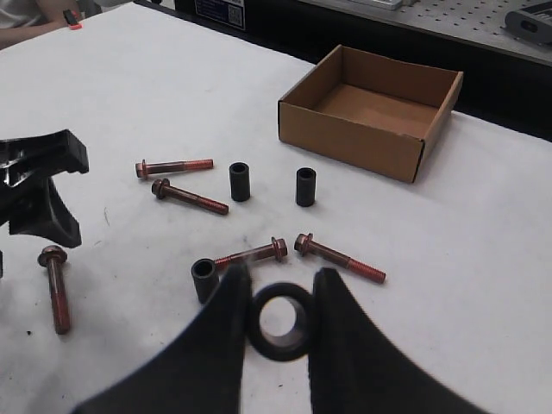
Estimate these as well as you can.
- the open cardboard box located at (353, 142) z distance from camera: 0.399 m
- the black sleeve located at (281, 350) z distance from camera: 0.097 m
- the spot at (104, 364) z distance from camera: 0.268 m
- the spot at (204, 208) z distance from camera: 0.368 m
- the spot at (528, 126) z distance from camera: 0.479 m
